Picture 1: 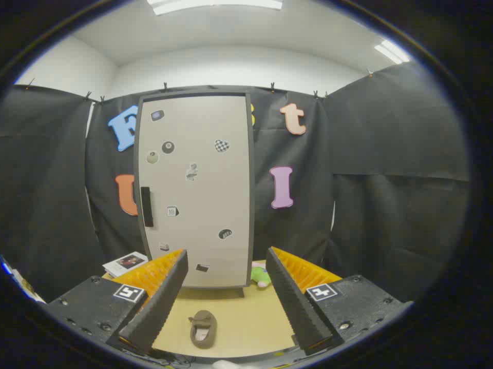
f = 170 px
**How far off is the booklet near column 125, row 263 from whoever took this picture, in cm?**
56.7 centimeters.

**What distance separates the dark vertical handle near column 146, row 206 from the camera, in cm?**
46.6 centimeters.

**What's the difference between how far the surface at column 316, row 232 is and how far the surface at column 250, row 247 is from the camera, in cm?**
61.4 centimeters.

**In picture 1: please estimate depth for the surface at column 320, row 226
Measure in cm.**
115.5 centimeters.

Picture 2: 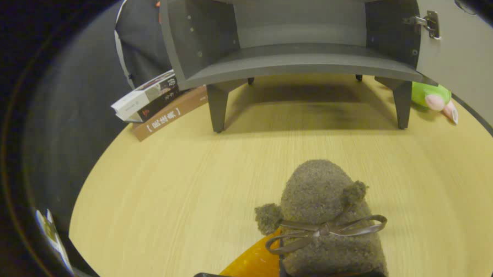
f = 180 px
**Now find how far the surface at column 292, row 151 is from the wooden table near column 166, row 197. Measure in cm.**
19.9 centimeters.

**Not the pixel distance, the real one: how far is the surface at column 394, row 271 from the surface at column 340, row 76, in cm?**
58.0 centimeters.

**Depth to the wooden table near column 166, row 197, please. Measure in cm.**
21.9 centimeters.

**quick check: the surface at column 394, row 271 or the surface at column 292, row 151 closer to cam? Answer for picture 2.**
The surface at column 394, row 271.

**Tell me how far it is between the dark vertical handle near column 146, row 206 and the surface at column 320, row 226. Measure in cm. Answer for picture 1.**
117.4 centimeters.

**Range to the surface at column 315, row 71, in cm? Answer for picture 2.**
20.8 centimeters.

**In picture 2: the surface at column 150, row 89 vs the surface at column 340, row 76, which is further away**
The surface at column 340, row 76.

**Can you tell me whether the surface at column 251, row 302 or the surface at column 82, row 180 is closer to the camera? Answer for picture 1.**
The surface at column 251, row 302.

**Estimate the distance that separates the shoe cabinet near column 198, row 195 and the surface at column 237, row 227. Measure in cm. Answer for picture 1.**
17.3 centimeters.

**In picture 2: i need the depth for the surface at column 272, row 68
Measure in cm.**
22.1 centimeters.

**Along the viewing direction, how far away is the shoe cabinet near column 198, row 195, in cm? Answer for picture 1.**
49.9 centimeters.

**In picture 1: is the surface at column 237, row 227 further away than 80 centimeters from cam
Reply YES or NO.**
NO.

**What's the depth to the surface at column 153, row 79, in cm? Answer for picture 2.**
47.4 centimeters.

